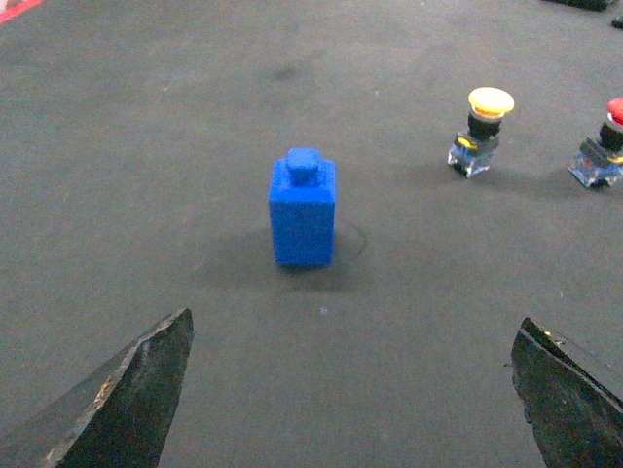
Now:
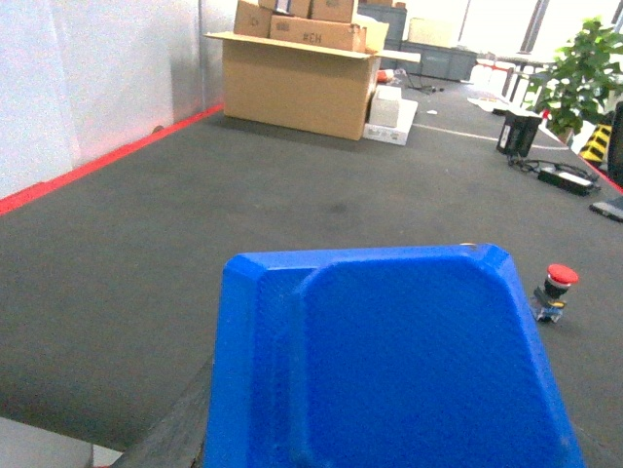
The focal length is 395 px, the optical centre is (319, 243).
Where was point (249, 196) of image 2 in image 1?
[153, 77]
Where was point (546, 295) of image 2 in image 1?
[603, 149]
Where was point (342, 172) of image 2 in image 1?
[283, 25]
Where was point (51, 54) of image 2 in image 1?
out of view
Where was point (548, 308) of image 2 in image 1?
[605, 167]
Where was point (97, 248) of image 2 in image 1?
out of view
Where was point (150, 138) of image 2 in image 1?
[1, 17]
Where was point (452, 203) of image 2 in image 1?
[436, 44]
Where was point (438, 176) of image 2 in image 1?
[412, 13]
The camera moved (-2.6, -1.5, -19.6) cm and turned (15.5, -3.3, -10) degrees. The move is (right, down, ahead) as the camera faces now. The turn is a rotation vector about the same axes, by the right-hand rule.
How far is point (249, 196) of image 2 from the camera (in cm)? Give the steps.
Same point in image 1: (153, 77)
Lens distortion: small
With the camera's turn undone = (153, 77) rotated by (-15.5, 3.3, 10) degrees = (210, 173)
Shift in x = 210 - 249 = -39 px
Pixels from centre = 210 - 319 = -109 px
Depth = (focal length * move right - pixels from centre * move ahead) / shift = (395 * (-2.6) - (-109) * (-19.6)) / (-39) = (-1027 - 2136.4) / (-39) = -3163.4 / (-39) = 81.1 cm
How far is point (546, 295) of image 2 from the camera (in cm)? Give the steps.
Same point in image 1: (603, 149)
Lens distortion: small
With the camera's turn undone = (603, 149) rotated by (-15.5, 3.3, 10) degrees = (639, 309)
Shift in x = 639 - 546 = 93 px
Pixels from centre = 639 - 319 = 320 px
Depth = (focal length * move right - pixels from centre * move ahead) / shift = (395 * (-2.6) - 320 * (-19.6)) / 93 = (-1027 - (-6272)) / 93 = 5245 / 93 = 56.4 cm
